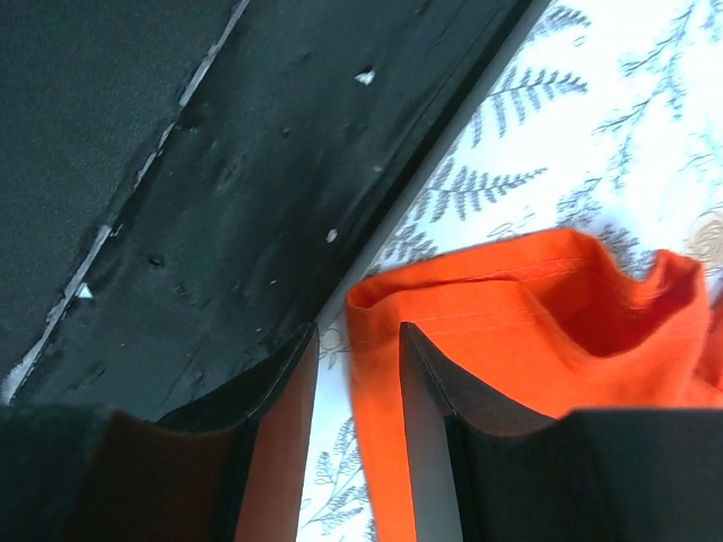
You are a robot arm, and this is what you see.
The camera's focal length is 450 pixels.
The range from the camera to the orange fabric at x=538, y=313 is 16.3cm.
Relative to my fingers, the orange fabric at x=538, y=313 is on my right.
